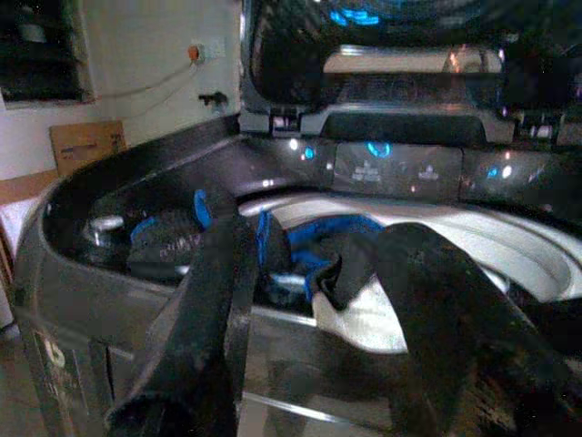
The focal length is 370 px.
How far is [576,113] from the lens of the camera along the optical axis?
42.4 centimetres

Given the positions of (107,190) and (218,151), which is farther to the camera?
(218,151)

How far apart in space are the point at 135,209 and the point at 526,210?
46.3 centimetres

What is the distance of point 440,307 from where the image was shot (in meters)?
0.070

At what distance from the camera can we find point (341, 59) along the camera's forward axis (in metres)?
0.479

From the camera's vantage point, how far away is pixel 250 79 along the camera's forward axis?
1.750 ft

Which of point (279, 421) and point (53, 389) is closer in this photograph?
point (279, 421)

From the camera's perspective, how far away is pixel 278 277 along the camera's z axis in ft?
0.735

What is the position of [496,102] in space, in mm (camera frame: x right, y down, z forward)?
(254, -136, 452)

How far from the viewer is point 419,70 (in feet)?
1.507

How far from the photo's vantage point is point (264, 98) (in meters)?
0.538

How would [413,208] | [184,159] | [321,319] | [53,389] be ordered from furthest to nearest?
[413,208]
[184,159]
[53,389]
[321,319]

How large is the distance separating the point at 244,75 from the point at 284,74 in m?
0.065

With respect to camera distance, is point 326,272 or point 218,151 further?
point 218,151

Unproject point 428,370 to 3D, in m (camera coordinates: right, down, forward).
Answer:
(0.028, 0.032, 0.075)

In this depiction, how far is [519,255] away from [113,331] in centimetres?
46.6

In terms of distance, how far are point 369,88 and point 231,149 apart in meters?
0.211

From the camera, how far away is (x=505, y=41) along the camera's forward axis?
1.382 ft

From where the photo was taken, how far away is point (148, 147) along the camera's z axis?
39.6cm

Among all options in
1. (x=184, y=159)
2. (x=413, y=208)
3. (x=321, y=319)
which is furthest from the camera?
(x=413, y=208)

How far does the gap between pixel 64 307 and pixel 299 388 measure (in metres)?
0.170

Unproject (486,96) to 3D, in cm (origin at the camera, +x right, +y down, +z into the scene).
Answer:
(24.3, -14.5, 45.3)

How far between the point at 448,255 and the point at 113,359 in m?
0.235
